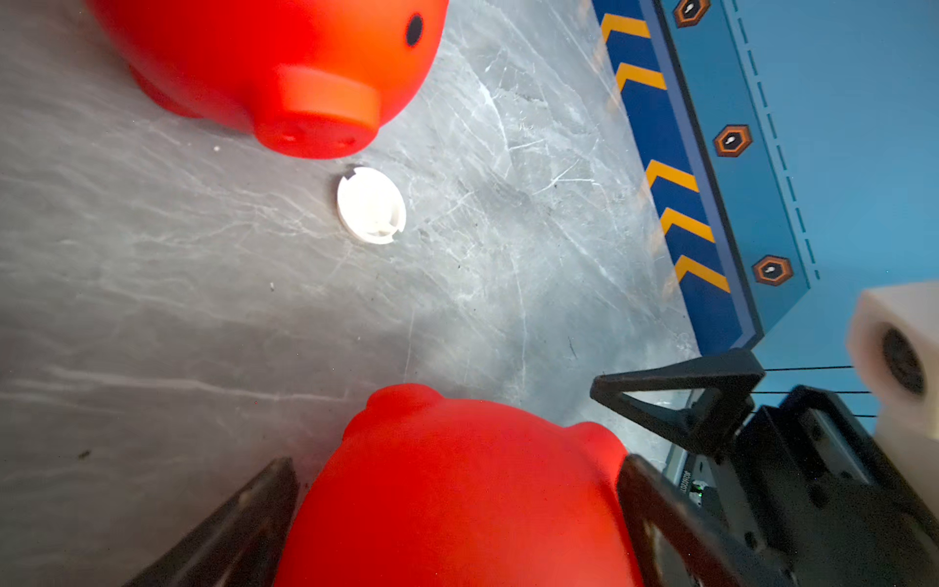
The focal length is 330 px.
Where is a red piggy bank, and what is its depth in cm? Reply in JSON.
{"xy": [458, 492], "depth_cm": 7.3}
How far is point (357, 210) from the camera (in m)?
0.156
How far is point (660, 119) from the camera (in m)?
0.554
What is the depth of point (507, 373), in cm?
21.2
